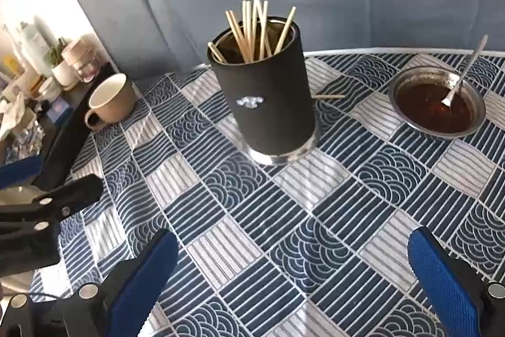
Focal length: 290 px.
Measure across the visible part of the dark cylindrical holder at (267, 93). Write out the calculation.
True size ≈ 9.8 cm
Edge pixels: (226, 101), (308, 86)
Apparent size = √((308 − 226)² + (101 − 86)²) = 83 px
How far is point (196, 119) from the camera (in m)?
0.482
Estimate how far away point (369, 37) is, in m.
0.479
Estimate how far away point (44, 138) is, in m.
0.448
